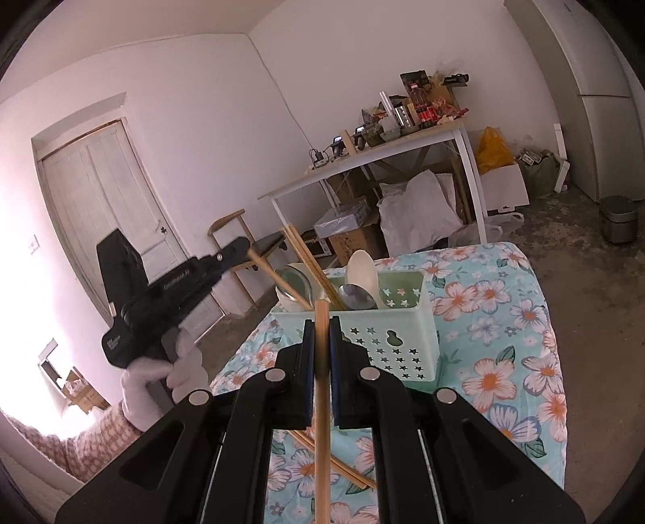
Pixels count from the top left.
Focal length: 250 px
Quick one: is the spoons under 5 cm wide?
yes
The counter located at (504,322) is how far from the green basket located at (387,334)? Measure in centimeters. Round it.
19 cm
